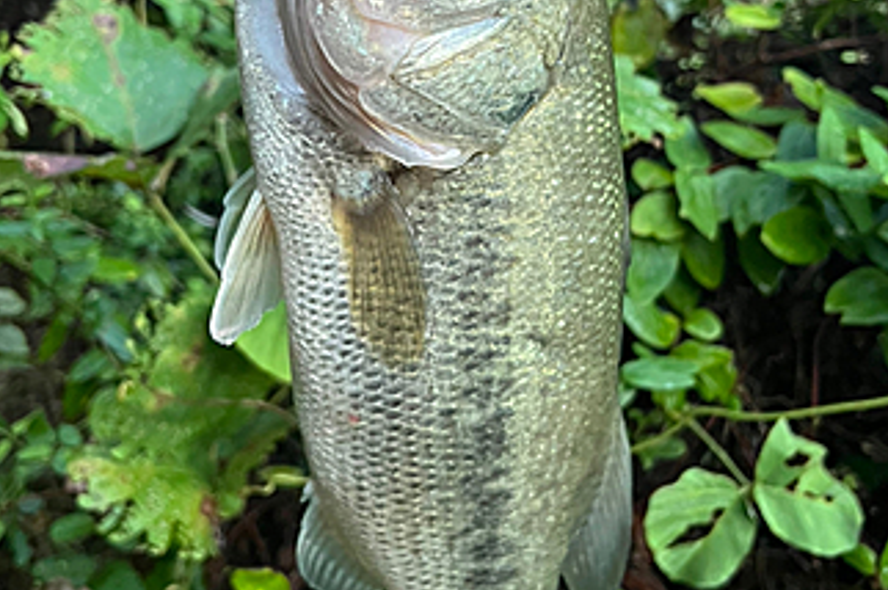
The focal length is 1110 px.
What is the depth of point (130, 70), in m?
0.402
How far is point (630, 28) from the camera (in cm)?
50.6
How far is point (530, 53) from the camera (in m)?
0.279
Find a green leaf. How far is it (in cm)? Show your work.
Location: (111, 70)
Edge pixels: (28, 26), (186, 117)
Size in the image = sqrt((186 - 28)^2 + (117 - 26)^2) = 182 px
Real size ≈ 6.5 cm
Depth = focal length * real size / size in the image = 1110 * 6.5 / 182 = 39.6 cm
